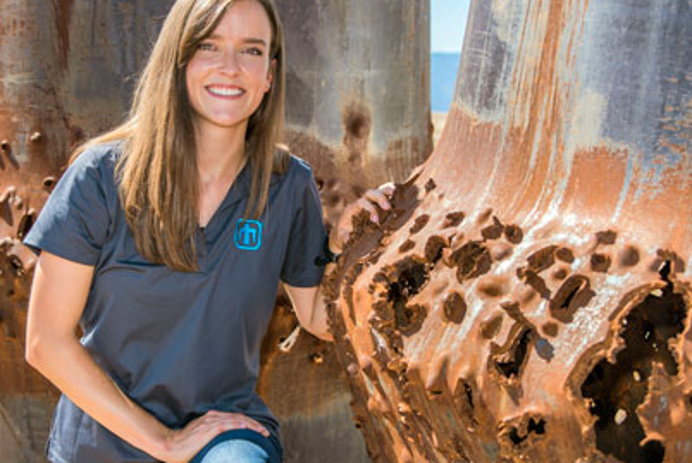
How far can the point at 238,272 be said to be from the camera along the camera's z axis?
88.0 inches

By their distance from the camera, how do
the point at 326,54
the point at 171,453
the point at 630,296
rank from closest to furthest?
the point at 630,296 < the point at 171,453 < the point at 326,54

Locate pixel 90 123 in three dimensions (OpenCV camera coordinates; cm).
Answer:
(-80, -34, 330)

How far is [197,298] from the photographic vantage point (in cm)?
220

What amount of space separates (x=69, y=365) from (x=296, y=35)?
1.48 m

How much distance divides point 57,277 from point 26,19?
4.75ft

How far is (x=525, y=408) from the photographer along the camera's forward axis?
5.56ft

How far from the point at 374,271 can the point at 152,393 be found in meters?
0.55

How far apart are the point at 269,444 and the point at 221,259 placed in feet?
1.32

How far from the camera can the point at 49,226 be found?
212cm

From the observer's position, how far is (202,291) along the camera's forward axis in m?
2.20

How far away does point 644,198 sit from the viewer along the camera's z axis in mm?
1792

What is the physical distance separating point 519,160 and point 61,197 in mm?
927

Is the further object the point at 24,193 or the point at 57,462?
the point at 24,193

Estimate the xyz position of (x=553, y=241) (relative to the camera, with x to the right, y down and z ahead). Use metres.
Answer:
(0.36, 0.02, 1.82)

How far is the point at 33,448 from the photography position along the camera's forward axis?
138 inches

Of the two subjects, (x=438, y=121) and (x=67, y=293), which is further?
(x=438, y=121)

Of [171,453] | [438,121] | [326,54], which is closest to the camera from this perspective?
[171,453]

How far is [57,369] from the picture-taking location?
2151mm

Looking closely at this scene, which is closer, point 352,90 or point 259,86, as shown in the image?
point 259,86

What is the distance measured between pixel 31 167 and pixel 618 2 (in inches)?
82.1

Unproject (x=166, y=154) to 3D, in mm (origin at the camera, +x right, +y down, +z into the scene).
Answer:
(-375, -161, 2187)

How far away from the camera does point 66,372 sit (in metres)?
2.14
